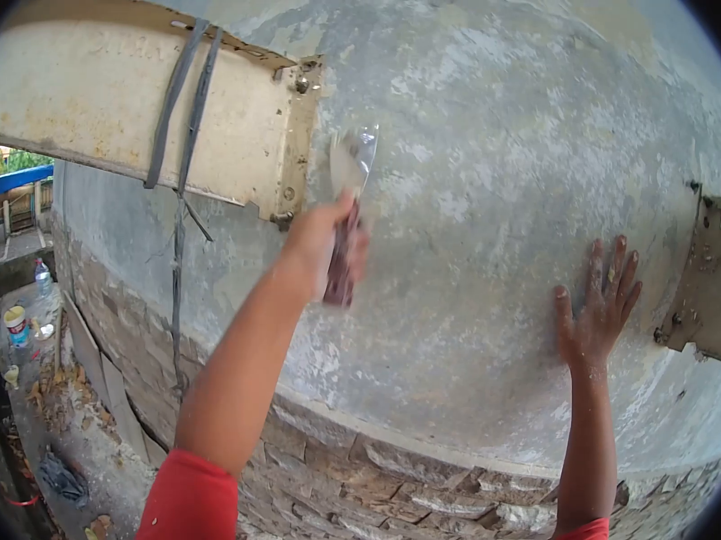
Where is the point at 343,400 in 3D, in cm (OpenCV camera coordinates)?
(-2.7, 21.1, 41.5)

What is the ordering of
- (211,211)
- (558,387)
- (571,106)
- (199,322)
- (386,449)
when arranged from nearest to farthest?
1. (571,106)
2. (558,387)
3. (386,449)
4. (211,211)
5. (199,322)

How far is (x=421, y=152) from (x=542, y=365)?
307mm

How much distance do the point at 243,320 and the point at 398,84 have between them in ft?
1.00

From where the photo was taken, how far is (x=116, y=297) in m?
0.64

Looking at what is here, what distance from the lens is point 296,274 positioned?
0.777 feet

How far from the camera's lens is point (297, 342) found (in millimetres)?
416

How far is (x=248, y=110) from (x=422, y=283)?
0.29 m

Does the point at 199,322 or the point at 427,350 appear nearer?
the point at 427,350

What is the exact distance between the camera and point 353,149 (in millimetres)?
303

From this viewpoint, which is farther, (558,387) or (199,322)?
(199,322)

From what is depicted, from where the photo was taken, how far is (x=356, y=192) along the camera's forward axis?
28.0 centimetres

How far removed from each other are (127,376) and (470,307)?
132.3 cm

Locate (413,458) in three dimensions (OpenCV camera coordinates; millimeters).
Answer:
(87, 304, 366)

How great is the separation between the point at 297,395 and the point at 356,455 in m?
0.15

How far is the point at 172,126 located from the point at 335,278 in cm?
21.9

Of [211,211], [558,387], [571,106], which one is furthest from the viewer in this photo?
[211,211]

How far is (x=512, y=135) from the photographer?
0.805 ft

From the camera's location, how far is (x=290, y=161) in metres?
0.34

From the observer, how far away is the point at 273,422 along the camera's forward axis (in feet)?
1.52

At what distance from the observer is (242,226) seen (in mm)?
401

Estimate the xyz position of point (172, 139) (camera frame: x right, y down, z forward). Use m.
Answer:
(-0.170, -0.120, 0.188)

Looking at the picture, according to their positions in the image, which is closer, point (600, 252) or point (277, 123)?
point (600, 252)
